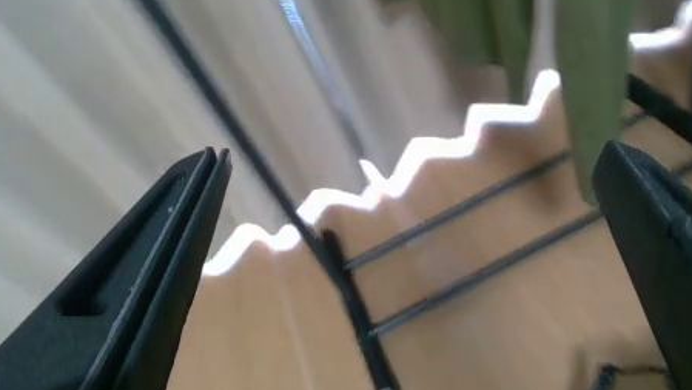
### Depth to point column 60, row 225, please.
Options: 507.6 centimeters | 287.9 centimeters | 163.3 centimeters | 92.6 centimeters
92.6 centimeters

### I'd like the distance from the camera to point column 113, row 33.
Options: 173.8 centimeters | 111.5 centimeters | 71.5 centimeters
71.5 centimeters

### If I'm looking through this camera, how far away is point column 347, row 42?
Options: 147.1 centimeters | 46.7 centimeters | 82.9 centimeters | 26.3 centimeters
82.9 centimeters

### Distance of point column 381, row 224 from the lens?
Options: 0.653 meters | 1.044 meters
1.044 meters

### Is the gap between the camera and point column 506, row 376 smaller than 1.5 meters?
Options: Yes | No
Yes

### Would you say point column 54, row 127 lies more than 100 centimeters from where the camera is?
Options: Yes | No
No

